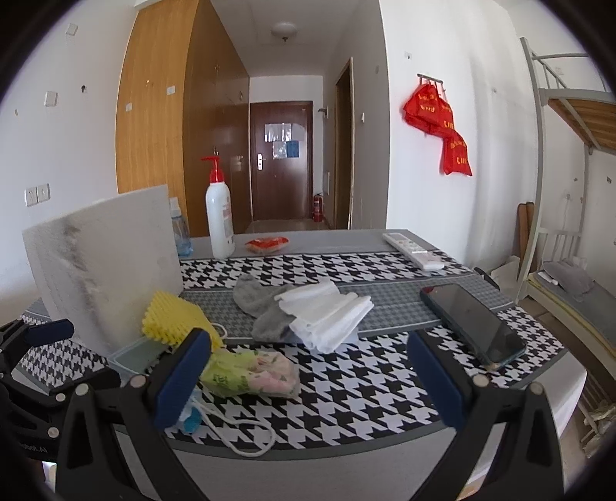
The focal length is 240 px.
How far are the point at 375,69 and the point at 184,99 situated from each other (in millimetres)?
1283

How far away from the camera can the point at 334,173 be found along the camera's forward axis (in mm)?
2791

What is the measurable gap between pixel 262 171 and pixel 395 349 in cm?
383.5

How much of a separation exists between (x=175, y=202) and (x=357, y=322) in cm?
41.9

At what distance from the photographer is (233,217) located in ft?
8.73

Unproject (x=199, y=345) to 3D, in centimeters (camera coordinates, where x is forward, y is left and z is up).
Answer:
(9.3, 4.8, -3.7)

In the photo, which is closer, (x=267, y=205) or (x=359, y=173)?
(x=359, y=173)

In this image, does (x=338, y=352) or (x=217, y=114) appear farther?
(x=217, y=114)

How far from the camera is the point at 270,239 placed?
46.2 cm

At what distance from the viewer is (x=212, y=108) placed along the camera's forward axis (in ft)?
5.30

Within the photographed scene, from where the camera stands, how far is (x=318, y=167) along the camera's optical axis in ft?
12.03

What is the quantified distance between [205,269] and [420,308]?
0.35 meters

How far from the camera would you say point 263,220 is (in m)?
3.90

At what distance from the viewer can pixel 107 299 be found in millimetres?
164

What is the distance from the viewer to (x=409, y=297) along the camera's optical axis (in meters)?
0.31

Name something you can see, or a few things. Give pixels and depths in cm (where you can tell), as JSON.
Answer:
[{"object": "grey sock", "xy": [266, 305]}, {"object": "box", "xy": [104, 266]}, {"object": "pump bottle", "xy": [220, 216], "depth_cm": 40.8}]

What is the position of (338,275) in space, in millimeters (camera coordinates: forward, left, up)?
(373, -49, -21)

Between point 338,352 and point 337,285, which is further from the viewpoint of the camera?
point 337,285
